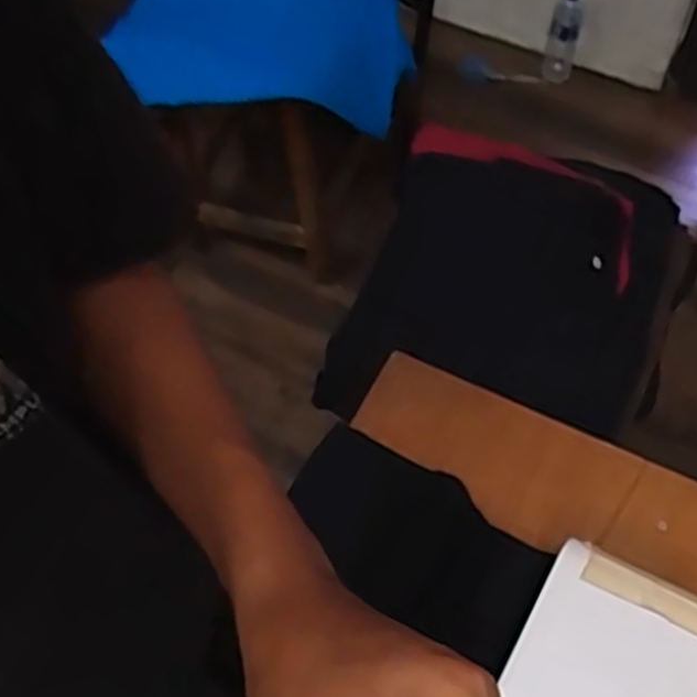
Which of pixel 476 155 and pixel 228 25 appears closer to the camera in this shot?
pixel 476 155

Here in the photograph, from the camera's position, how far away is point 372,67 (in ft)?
4.857

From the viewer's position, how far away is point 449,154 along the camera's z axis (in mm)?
1191

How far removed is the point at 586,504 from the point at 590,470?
31mm

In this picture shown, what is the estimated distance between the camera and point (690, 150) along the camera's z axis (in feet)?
6.702

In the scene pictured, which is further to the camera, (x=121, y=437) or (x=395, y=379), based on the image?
(x=395, y=379)

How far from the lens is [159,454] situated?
40.0 cm

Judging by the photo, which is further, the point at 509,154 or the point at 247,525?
the point at 509,154

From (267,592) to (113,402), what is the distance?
0.428ft

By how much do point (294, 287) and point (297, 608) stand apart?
1506mm

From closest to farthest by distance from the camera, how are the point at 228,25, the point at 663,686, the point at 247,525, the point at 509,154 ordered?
the point at 247,525 < the point at 663,686 < the point at 509,154 < the point at 228,25

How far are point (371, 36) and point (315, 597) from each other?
128.9cm

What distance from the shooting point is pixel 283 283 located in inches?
71.99

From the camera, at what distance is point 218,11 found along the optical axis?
1.560 m

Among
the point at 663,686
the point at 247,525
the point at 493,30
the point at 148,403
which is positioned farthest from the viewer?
the point at 493,30

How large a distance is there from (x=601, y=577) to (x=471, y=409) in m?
0.253

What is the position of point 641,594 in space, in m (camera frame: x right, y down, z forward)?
(0.186, 0.156, 0.556)

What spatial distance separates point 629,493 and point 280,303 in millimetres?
1161

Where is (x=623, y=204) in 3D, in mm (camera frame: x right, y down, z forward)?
(365, -190, 1195)

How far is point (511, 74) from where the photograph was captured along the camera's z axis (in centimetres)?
217.5

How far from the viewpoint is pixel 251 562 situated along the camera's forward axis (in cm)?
33.7

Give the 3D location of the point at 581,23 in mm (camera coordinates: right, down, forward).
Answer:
(513, -712, 2008)

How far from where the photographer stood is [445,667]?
295 mm
